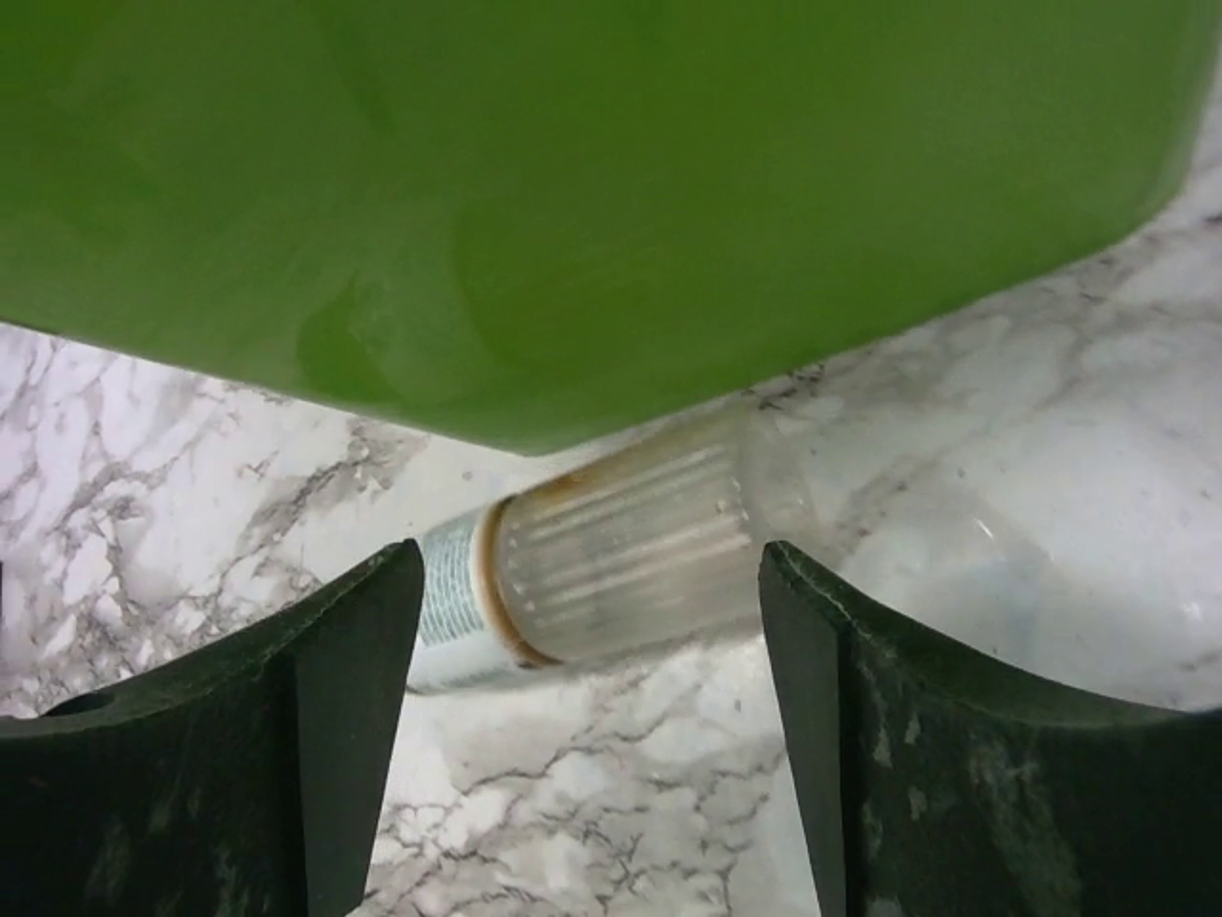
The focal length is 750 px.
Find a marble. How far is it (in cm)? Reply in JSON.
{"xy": [1012, 459], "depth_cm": 18.7}
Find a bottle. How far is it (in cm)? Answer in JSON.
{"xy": [631, 553], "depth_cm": 20.2}
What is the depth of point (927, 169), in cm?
14.2
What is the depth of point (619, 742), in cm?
22.9
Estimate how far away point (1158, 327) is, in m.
0.175
